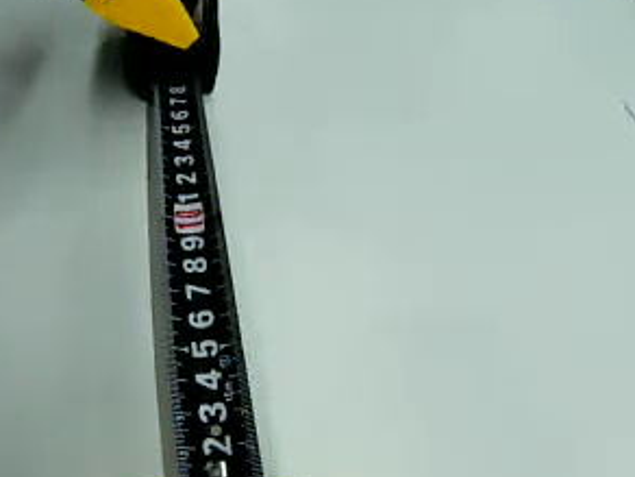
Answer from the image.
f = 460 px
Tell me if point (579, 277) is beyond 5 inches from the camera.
yes
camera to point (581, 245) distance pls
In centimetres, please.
21.3 centimetres
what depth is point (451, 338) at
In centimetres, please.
16.9 centimetres
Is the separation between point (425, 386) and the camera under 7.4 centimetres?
no
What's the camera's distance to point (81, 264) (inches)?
6.2 inches
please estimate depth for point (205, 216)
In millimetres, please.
162 millimetres
